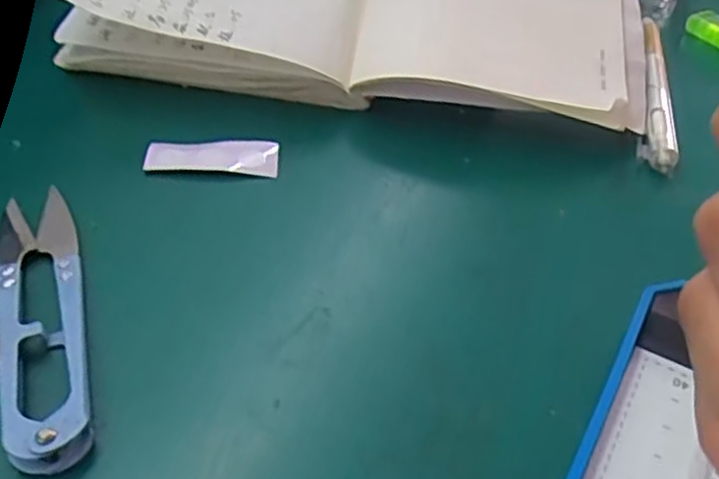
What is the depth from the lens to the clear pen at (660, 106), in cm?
33.0
